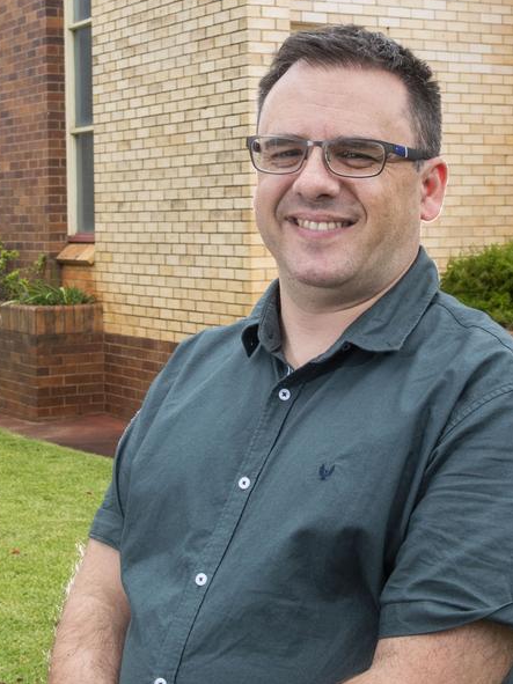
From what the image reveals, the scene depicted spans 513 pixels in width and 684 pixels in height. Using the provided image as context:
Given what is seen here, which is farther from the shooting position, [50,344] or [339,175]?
[50,344]

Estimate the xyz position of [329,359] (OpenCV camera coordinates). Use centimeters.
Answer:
(12, 3, 215)

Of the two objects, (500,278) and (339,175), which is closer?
(339,175)

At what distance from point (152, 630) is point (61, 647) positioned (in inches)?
11.8

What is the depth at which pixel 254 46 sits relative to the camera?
10628 mm

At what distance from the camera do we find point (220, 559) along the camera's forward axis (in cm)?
211

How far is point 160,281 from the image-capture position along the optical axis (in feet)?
39.6

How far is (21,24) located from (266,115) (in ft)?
41.0

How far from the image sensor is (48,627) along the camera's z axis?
19.8 feet

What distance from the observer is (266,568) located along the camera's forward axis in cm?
204

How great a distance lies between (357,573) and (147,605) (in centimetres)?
41

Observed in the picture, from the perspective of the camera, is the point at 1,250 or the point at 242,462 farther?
the point at 1,250

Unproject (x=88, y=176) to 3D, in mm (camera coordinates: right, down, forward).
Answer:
(-1709, -1685, 13715)

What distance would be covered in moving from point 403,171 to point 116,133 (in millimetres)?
10632

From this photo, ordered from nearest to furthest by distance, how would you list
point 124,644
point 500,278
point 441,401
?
1. point 441,401
2. point 124,644
3. point 500,278

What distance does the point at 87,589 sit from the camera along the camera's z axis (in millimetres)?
2517

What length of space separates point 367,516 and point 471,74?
36.9 ft

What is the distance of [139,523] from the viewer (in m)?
2.34

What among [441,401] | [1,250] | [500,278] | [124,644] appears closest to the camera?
[441,401]

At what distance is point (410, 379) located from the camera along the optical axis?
206 centimetres

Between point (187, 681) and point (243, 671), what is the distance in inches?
4.3

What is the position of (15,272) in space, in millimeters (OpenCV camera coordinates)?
(-2456, -709, 13744)

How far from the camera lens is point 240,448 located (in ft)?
7.25
